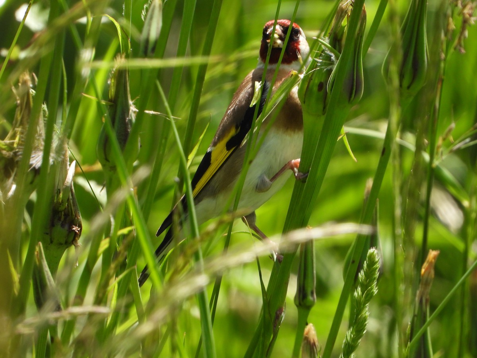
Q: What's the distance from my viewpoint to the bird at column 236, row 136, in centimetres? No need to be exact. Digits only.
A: 33
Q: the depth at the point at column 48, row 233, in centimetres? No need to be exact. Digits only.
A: 22
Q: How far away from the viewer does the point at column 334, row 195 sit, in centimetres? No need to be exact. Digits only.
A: 42
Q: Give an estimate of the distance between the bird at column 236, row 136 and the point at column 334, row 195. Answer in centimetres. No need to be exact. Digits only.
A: 11
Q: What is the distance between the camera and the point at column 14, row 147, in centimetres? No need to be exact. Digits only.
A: 22
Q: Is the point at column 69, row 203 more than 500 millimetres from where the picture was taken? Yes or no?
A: no
